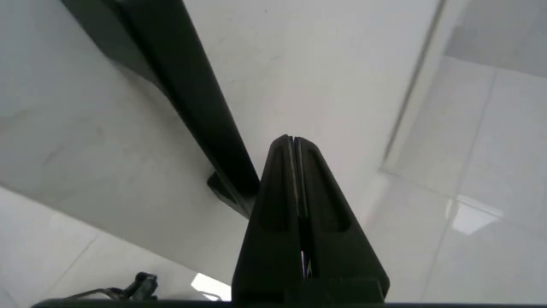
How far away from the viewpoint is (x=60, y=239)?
80.7 centimetres

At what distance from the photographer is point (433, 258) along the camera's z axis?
2.122 ft

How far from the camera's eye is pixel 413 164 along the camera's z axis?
78.8 centimetres

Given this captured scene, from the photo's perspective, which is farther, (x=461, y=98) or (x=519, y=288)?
(x=461, y=98)

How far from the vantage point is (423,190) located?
2.431 feet

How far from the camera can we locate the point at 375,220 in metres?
0.714

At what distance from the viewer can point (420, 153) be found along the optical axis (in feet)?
2.640

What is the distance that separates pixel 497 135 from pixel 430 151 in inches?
7.85

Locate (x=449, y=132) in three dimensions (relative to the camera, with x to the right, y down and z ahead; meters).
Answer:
(0.521, -0.069, 0.832)

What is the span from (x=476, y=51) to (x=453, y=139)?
1.120 feet

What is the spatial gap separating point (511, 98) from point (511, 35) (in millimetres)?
187

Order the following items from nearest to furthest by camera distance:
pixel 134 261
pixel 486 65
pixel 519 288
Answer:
pixel 519 288 → pixel 134 261 → pixel 486 65

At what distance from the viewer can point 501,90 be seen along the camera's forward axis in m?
0.894

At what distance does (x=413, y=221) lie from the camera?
27.56 inches

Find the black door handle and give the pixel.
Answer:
[171, 85]

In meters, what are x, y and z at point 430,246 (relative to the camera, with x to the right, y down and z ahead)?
(0.368, 0.215, 0.662)

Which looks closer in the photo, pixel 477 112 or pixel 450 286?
pixel 450 286

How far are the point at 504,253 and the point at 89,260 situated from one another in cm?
102.8
